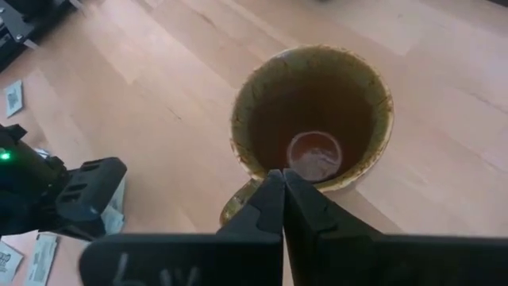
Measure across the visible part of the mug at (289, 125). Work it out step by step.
True size ≈ 9.9 cm
Opposite edges: (230, 144), (391, 95)
Size in pixels = √((391 − 230)² + (144 − 95)²) = 168 px
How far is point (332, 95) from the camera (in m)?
0.20
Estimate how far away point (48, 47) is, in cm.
44.5
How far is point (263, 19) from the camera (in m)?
0.34
